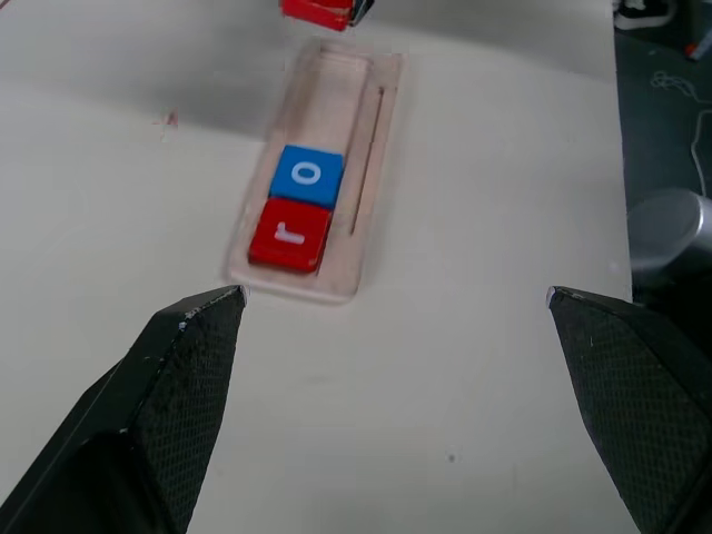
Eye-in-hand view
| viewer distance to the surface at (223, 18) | 26.4 cm |
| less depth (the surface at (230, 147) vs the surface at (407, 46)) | The surface at (230, 147) |
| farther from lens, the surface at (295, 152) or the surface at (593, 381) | The surface at (295, 152) |
